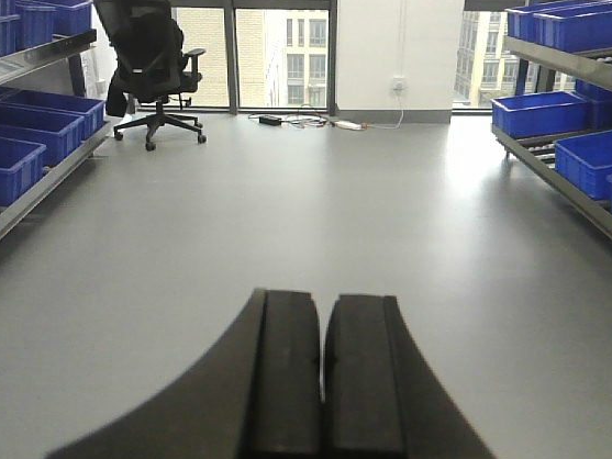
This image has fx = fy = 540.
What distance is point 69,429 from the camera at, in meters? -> That's 1.375 m.
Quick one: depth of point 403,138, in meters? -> 3.758 m.
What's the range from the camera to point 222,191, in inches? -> Estimated at 112.6 in.
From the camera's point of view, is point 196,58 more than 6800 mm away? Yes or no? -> no
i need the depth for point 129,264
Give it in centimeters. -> Its depth is about 213.9 cm.
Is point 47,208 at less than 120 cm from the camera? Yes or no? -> no
